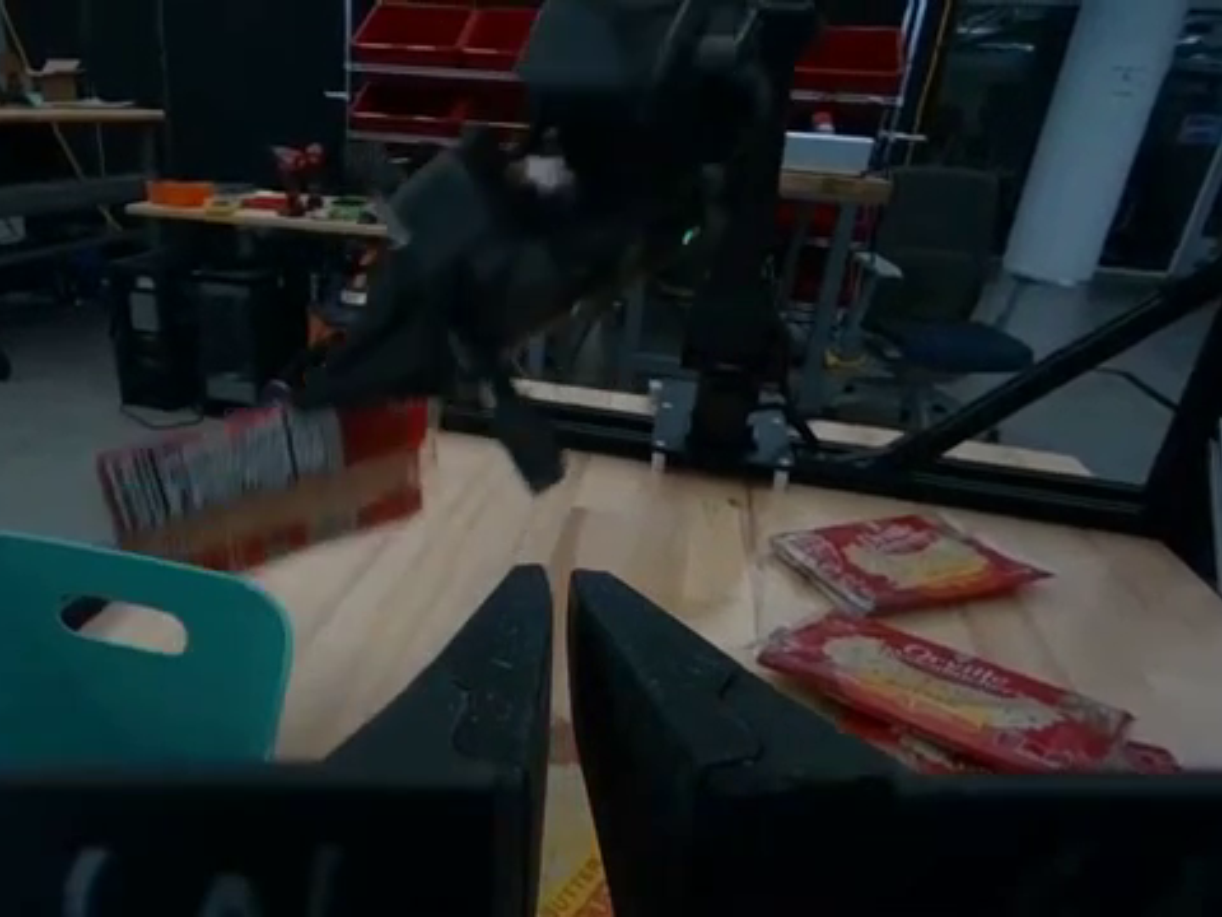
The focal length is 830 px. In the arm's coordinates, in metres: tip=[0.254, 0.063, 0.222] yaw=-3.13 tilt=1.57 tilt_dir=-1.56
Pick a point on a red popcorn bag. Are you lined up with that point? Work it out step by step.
Red popcorn bag: at (994, 714)
Spot straight below the gripper: below the picture
Error right in the picture ~ 0.261 m
Error up in the picture ~ 0.257 m
Picture right, in the arm's axes = (cos(yaw), sin(yaw)) = (cos(-3.13), sin(-3.13)) = (-1.000, -0.012)
Picture up, in the arm's axes = (-sin(yaw), cos(yaw)) = (0.012, -1.000)
Move = error right * picture right + error up * picture up = 0.261 * (-1.000, -0.012) + 0.257 * (0.012, -1.000) = (-0.258, -0.260) m
New position = tip + move = (0.254, 0.063) + (-0.258, -0.260) = (-0.004, -0.197) m
Distance to move = sqrt((-0.258)**2 + (-0.260)**2) = 0.366 m
Lined up (within 0.02 m)? 0.366 >= 0.02, so no
